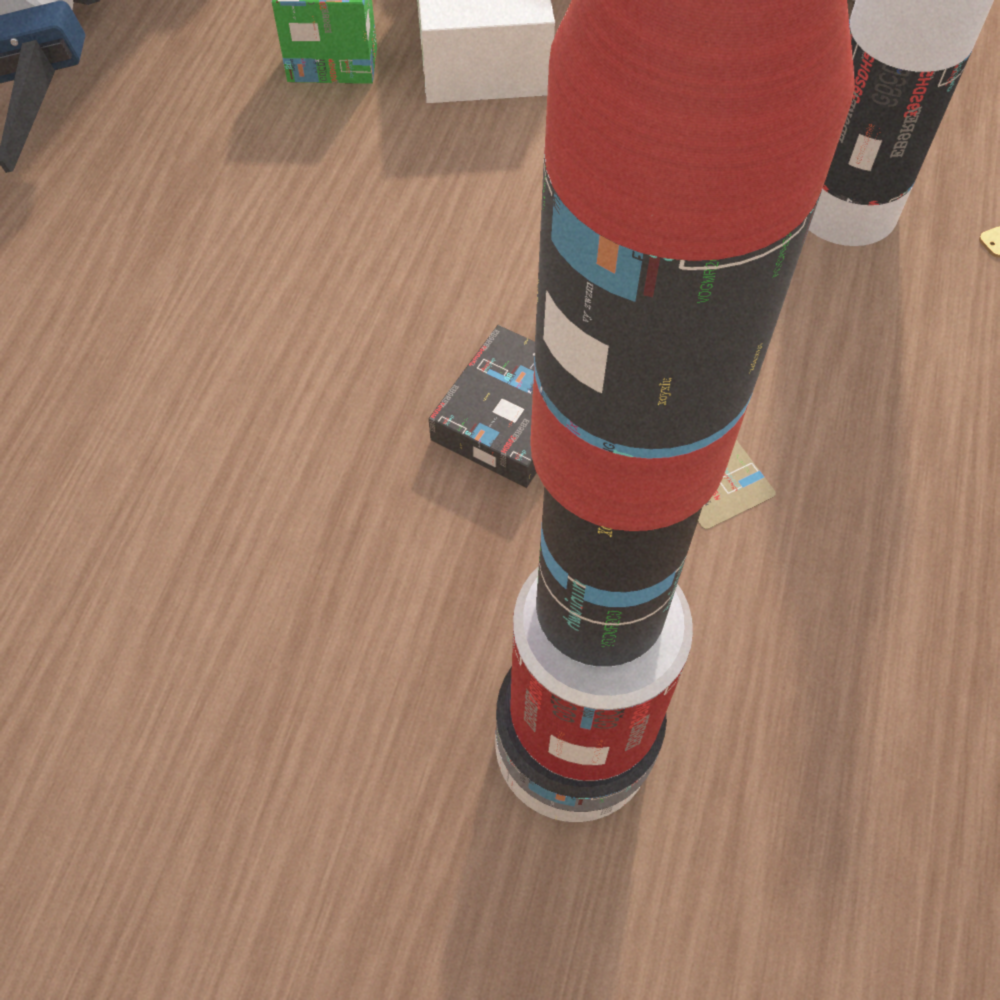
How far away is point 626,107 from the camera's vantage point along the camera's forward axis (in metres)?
0.202

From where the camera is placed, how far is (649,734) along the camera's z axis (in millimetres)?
498

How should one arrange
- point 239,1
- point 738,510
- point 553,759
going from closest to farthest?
point 553,759 < point 738,510 < point 239,1

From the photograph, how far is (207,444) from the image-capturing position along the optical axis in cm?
71.2

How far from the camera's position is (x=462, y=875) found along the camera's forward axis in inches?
22.82

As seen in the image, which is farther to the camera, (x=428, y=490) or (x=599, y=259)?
(x=428, y=490)

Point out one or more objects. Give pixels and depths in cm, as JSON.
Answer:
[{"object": "box", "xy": [492, 408], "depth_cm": 69.4}]

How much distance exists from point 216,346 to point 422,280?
0.149m

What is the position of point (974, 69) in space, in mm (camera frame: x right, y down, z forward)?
(379, -344, 891)

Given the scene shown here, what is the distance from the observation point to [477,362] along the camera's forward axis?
0.712 metres

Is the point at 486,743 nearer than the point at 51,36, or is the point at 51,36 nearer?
the point at 486,743

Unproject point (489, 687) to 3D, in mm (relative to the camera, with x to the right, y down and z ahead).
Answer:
(-6, 106, 631)

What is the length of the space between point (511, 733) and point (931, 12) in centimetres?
46.8

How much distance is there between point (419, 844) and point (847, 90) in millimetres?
470

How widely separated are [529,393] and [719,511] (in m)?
0.139

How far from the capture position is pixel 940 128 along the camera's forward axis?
2.813 ft

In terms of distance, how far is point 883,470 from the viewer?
0.704 metres

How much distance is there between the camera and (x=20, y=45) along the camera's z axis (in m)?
0.776
